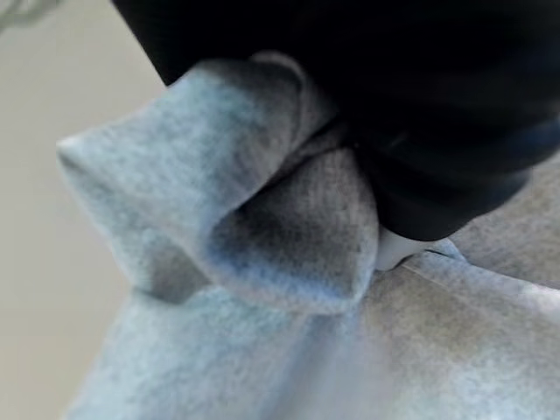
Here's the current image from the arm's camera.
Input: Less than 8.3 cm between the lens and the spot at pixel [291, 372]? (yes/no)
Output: No
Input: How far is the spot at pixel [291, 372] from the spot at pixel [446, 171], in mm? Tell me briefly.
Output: Between the spot at pixel [291, 372] and the spot at pixel [446, 171], the distance is 107 mm.
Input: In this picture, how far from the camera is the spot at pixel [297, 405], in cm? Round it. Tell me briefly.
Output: In this image, the depth of the spot at pixel [297, 405] is roughly 13 cm.
